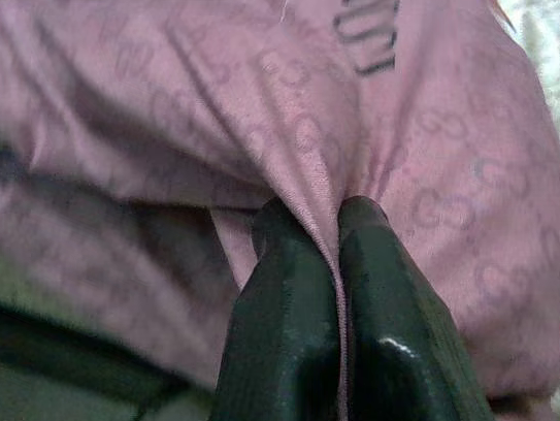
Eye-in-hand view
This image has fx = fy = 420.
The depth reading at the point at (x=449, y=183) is 12 cm.
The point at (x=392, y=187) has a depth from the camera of 11 cm.
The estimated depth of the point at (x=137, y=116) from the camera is 11 cm.
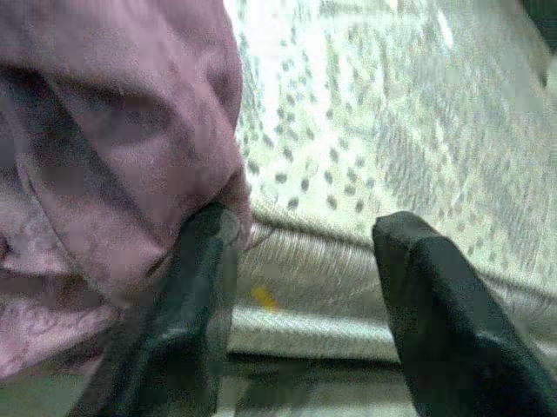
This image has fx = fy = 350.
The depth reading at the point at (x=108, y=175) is 8 cm.
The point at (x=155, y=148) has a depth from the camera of 7 cm.
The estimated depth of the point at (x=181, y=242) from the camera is 7 cm.
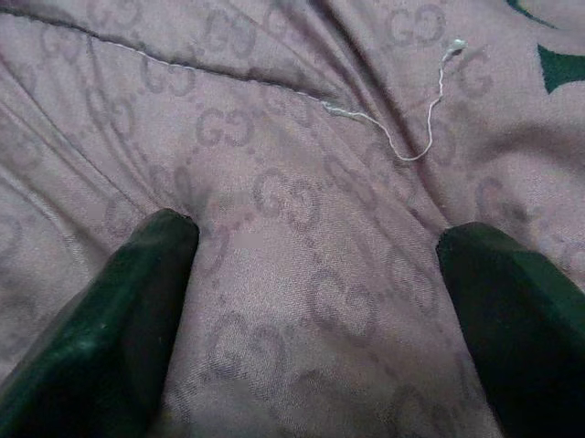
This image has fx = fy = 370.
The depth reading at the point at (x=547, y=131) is 9 cm.
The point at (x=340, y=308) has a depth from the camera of 8 cm.
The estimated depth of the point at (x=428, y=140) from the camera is 10 cm.
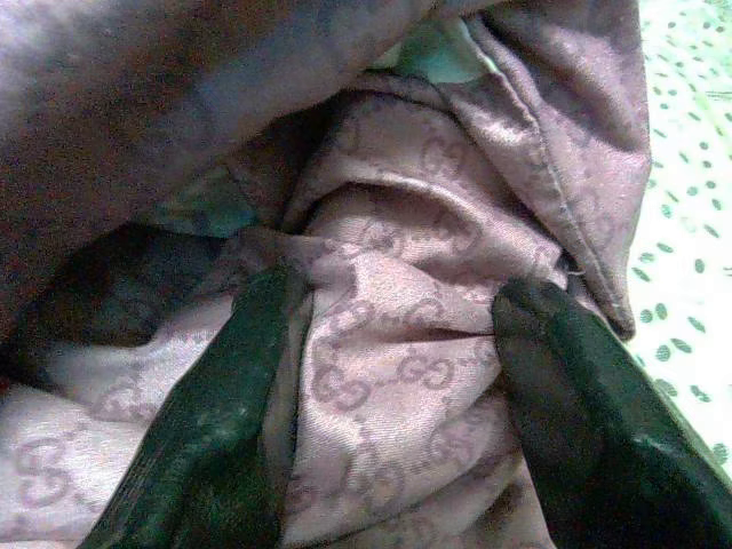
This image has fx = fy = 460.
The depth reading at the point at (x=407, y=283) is 9 cm.
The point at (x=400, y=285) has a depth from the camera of 9 cm.
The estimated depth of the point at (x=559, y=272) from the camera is 11 cm.
